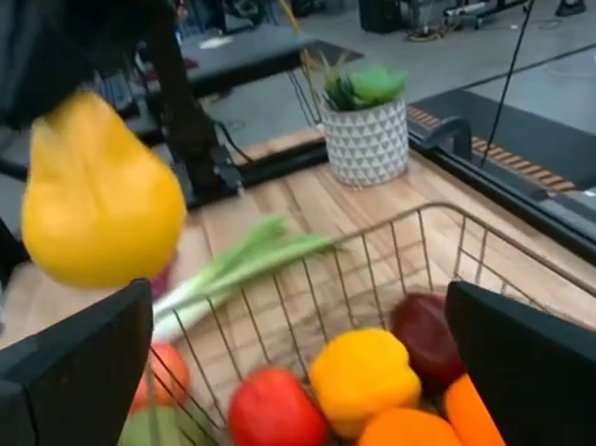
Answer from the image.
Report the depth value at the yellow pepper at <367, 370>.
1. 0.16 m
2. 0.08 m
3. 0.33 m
3.
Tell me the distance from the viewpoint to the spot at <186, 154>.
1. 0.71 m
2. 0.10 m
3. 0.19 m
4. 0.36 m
1.
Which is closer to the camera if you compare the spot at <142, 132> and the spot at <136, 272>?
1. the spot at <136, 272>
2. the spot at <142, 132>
1.
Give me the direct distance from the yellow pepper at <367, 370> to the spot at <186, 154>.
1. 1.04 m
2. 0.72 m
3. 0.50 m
3.
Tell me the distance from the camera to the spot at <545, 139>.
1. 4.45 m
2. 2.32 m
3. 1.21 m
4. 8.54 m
2.
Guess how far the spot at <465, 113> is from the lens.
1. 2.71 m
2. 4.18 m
1.
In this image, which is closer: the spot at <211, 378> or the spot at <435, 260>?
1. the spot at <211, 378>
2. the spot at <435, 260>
1.
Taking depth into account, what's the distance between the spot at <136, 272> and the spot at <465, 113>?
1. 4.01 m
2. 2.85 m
2.
